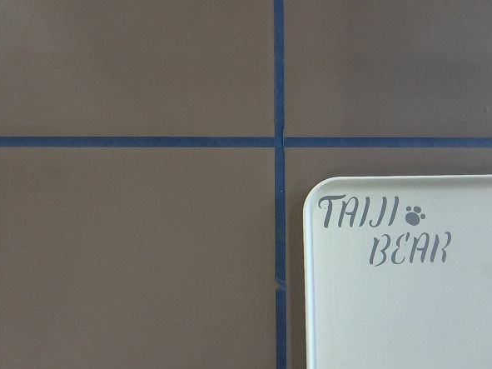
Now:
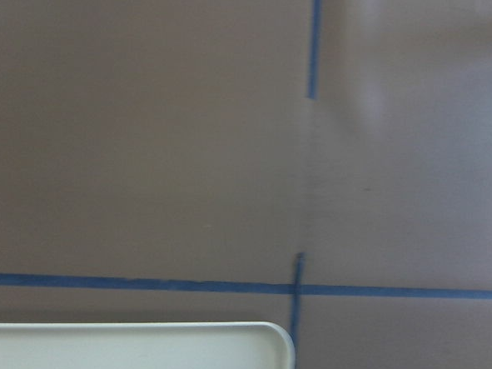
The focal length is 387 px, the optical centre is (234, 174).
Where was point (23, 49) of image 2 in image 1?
out of view
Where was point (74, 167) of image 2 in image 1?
[450, 39]
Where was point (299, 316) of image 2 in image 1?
out of view
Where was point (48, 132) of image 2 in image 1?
[423, 9]
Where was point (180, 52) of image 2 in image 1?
out of view
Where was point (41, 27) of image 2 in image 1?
out of view
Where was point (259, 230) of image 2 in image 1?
out of view
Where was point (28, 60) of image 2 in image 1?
out of view
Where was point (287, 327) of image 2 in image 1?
out of view
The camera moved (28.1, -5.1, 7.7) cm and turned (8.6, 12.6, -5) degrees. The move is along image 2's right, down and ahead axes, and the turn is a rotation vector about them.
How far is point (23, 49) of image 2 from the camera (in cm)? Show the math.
Same point in image 1: out of view, so can't triangulate
Depth ≈ 36.6 cm
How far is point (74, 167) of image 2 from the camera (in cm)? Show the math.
Same point in image 1: (450, 39)
Lens distortion: small
Corrected for the turn = (450, 39) rotated by (-8.6, -12.6, 5) degrees = (351, 124)
Shift in x = 351 - 74 = 277 px
Pixels from centre = 351 - 234 = 117 px
Depth = (focal length * move right - pixels from centre * move ahead) / shift = (387 * 28.1 - 117 * 7.7) / 277 = (10874.7 - 900.9) / 277 = 9973.8 / 277 = 36.0 cm
